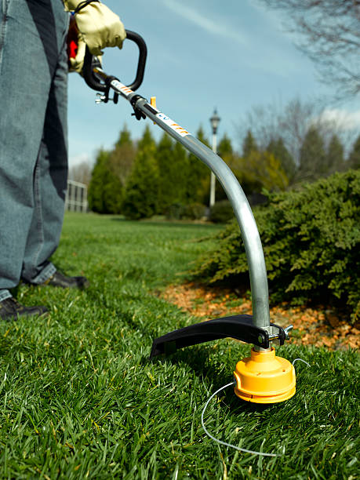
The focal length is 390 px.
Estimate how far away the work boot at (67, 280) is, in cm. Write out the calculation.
Edges: (41, 284), (87, 282)
Physical size ~ 34.7 cm
Apparent size = sqrt((87 - 41)**2 + (284 - 282)**2) = 46 px
Distance = focal length * physical size / apparent size = 390 * 34.7 / 46 = 294.2 cm
